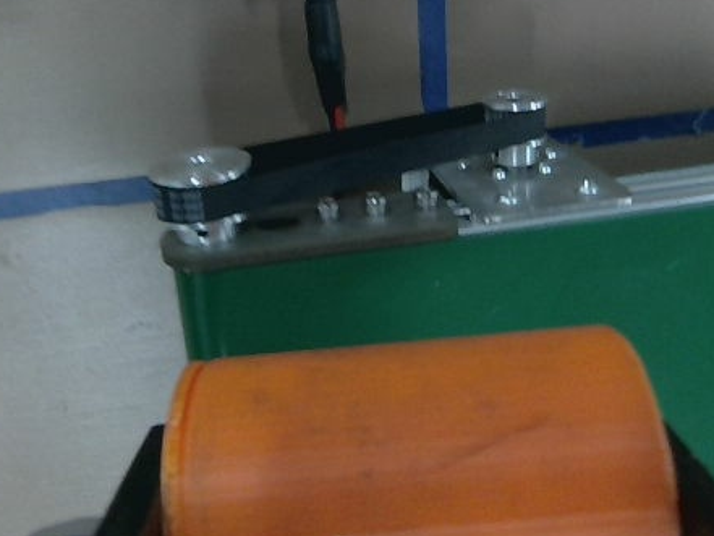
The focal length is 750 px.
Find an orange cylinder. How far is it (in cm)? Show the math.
Position in the image: (504, 444)
Endpoints: (165, 442), (666, 442)
Apparent size = 666 - 165 = 501 px
Real size ~ 7.7 cm
Depth = focal length * real size / apparent size = 750 * 7.7 / 501 = 11.5 cm
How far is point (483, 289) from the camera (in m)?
0.220
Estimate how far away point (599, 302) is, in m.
0.229
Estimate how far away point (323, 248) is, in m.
0.205
